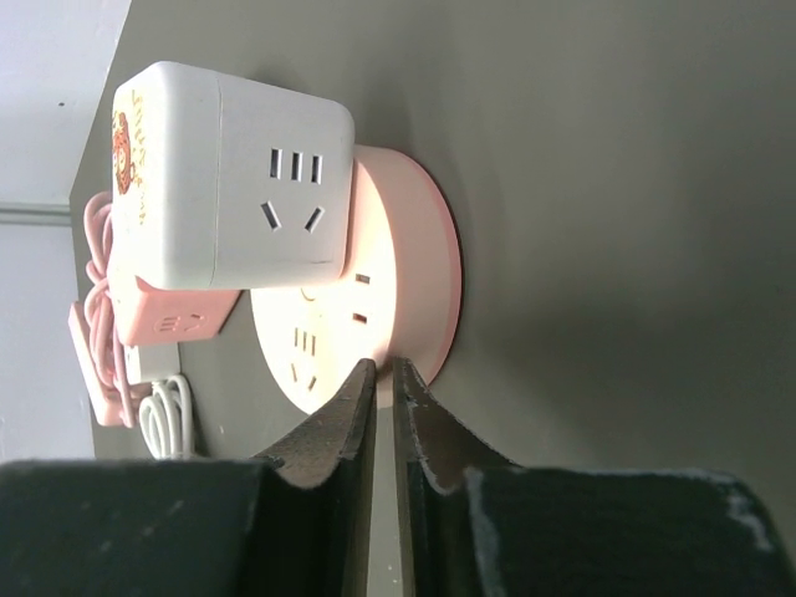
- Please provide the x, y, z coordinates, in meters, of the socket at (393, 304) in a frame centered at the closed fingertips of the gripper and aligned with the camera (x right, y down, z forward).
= 0.002, -0.020, -0.003
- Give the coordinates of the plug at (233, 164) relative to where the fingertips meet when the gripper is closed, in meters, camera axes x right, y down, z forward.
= -0.040, -0.057, -0.020
